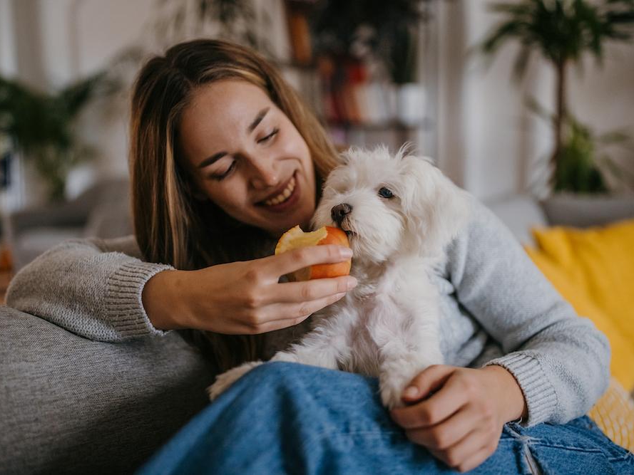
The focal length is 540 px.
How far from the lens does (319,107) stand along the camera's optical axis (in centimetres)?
413

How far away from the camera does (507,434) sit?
3.02 feet

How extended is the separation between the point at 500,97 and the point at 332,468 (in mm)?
3951

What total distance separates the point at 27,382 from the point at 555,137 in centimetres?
327

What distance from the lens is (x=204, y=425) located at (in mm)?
789

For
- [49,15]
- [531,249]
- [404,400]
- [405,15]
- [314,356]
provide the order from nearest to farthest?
[404,400] < [314,356] < [531,249] < [405,15] < [49,15]

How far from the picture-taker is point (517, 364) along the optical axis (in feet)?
3.20

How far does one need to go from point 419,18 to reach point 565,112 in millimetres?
1208

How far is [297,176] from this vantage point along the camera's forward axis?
1293 mm

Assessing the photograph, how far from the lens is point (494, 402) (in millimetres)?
852

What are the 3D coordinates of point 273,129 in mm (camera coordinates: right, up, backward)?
(-101, 249, -1255)

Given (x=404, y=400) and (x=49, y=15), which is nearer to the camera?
(x=404, y=400)

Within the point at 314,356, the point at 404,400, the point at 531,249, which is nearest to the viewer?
the point at 404,400

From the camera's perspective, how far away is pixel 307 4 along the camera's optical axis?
394 centimetres

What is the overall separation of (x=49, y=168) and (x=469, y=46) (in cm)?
439

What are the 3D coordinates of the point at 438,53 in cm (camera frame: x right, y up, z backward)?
(95, 144, -425)

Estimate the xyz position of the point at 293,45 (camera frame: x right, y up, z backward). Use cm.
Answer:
(-17, 142, -402)

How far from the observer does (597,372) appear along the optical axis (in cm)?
109

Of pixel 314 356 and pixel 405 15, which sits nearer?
pixel 314 356

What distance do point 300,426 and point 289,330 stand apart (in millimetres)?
480

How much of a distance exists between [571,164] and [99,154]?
5.02 metres

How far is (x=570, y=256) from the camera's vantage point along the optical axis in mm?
2051

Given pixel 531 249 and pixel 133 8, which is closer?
pixel 531 249
